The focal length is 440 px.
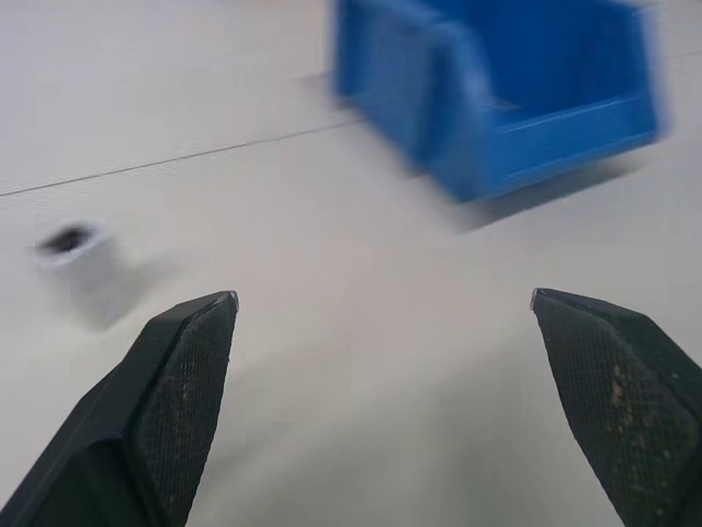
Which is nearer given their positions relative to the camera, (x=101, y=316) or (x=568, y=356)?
(x=568, y=356)

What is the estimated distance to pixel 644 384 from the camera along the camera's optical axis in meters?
0.07

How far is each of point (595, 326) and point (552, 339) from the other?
0.056 feet

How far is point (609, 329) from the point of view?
0.07 m

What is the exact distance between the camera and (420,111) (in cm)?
20.9

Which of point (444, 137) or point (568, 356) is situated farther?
point (444, 137)

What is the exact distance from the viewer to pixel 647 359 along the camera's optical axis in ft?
0.22

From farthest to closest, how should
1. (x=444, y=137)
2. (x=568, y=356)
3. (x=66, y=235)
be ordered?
(x=444, y=137), (x=66, y=235), (x=568, y=356)

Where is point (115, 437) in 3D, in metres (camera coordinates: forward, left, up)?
(0.056, 0.031, -0.023)

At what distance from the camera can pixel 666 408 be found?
6.1 centimetres

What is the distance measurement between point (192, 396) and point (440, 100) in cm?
17.6

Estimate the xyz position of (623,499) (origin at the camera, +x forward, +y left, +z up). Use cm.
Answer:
(6.8, -4.4, -3.8)

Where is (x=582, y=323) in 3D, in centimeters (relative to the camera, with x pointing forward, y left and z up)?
(8.2, -4.4, -1.1)

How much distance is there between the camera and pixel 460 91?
18.7 cm

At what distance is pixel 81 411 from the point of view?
6.1cm

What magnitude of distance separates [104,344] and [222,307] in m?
0.08

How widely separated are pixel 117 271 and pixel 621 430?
16.1cm

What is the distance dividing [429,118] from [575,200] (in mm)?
93

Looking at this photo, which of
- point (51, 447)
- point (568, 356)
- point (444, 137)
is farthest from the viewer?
point (444, 137)

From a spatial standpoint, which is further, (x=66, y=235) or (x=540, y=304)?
(x=66, y=235)

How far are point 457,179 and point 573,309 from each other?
0.13 m

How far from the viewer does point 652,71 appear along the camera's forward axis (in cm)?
21.7

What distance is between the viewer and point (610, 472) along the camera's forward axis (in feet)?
0.24
